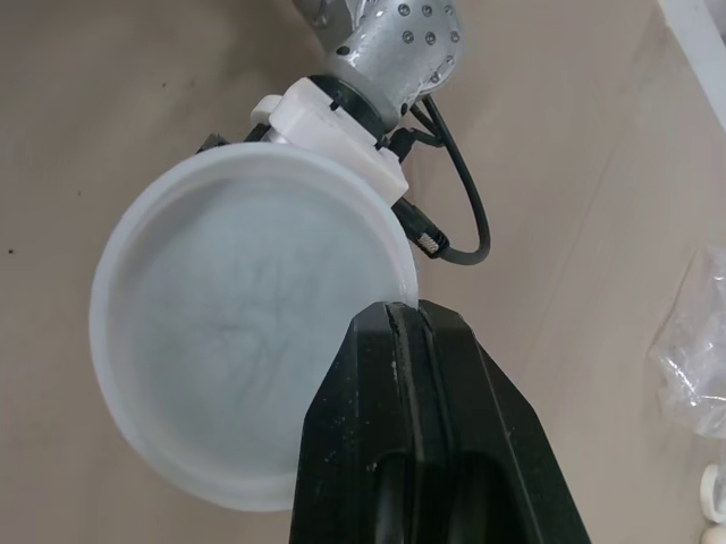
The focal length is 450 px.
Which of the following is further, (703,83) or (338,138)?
(703,83)

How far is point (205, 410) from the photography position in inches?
3.84

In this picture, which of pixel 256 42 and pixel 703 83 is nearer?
pixel 256 42

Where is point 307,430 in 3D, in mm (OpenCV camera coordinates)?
(-8, 22, 62)

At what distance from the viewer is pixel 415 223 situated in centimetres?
19.3

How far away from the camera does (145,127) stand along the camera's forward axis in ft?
0.691

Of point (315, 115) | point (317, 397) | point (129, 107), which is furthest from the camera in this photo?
point (129, 107)

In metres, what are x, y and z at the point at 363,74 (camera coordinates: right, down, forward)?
(0.000, -0.086, 0.191)

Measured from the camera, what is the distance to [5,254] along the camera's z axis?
0.598 ft

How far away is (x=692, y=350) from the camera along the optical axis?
0.442 metres

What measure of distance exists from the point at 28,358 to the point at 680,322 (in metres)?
0.549

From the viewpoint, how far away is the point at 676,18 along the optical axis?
19.45 inches

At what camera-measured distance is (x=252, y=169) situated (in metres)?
0.094

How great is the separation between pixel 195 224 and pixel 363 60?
5.12 inches

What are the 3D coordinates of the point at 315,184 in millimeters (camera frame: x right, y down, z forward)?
(-11, -20, 98)

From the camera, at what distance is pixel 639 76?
44.6 cm

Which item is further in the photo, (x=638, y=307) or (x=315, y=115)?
(x=638, y=307)

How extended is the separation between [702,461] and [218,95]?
0.611 meters

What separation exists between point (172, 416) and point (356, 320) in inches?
1.89

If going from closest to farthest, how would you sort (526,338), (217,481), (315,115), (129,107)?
1. (217,481)
2. (315,115)
3. (129,107)
4. (526,338)

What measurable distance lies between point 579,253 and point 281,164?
350mm

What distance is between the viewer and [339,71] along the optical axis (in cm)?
18.9

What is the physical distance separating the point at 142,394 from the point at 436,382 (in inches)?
2.46
